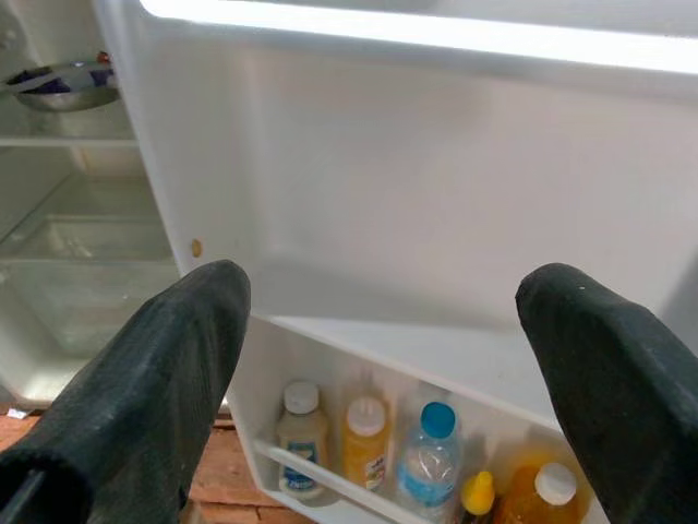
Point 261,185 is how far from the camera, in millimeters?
339 mm or so.
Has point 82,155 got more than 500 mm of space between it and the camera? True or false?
True.
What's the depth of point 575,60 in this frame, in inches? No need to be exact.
Roughly 6 in.
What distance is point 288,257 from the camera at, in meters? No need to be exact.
Around 0.37 m.
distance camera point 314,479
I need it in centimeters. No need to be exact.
Estimated at 48 cm.
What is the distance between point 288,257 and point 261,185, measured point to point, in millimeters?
I get 66 mm.
